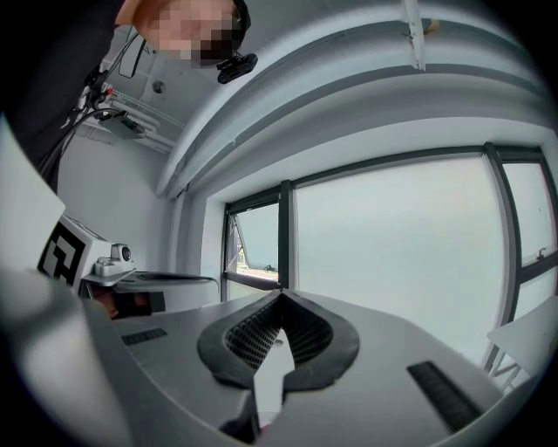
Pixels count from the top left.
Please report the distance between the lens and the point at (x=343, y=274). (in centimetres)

The camera is 79.2 centimetres from the point at (x=343, y=274).

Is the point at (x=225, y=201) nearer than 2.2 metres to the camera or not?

Yes

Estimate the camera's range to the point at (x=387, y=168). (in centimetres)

Roughly 71.0 centimetres from the viewpoint.

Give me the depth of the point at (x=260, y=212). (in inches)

Estimated at 53.1 inches.

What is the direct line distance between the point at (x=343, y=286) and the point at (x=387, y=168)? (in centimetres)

Just about 84.5 centimetres.

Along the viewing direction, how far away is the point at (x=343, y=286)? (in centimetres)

It's roughly 77.5 centimetres from the lens.

